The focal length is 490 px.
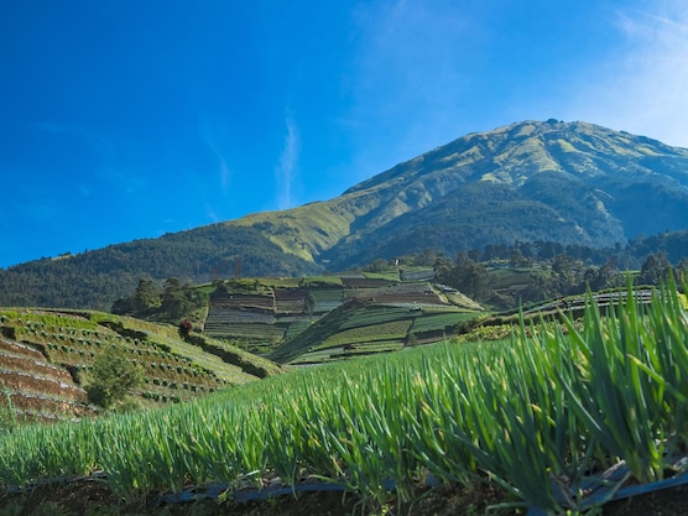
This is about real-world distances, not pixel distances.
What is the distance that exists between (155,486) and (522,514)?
3320mm

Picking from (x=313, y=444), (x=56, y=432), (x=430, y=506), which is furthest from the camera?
(x=56, y=432)

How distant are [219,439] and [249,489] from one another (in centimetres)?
39

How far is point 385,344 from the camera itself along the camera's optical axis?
6940cm

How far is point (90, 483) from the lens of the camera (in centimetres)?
502

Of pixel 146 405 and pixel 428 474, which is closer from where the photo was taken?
pixel 428 474

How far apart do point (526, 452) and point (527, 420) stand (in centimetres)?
11

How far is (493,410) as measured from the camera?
6.32ft

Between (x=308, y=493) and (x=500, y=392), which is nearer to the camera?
(x=500, y=392)

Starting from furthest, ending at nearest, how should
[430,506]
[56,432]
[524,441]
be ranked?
[56,432] → [430,506] → [524,441]

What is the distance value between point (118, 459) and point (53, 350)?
33.0 m

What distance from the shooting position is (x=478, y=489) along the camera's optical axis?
2.13 metres

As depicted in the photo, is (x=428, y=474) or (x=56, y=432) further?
(x=56, y=432)

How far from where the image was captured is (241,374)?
43394mm

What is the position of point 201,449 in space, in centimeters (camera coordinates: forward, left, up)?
(334, 98, -132)

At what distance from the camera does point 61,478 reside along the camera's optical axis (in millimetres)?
5305

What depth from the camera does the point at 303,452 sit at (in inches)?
116

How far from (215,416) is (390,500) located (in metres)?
2.41

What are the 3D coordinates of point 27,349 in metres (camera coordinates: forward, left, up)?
(30.29, 19.90, -5.77)

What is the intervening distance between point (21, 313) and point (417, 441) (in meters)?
42.4

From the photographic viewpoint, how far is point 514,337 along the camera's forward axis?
219 centimetres

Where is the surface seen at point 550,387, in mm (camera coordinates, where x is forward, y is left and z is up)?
(1870, -773, -489)

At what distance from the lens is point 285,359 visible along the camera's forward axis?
7930 centimetres
